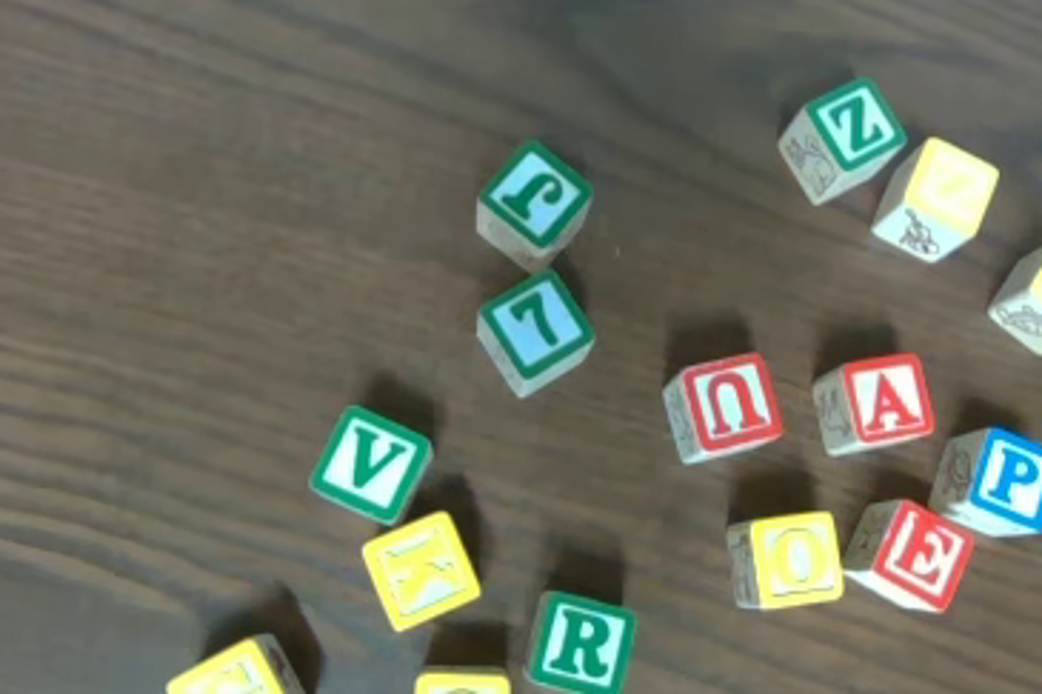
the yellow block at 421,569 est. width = 3 cm
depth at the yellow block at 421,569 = 30 cm
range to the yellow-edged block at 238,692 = 29 cm
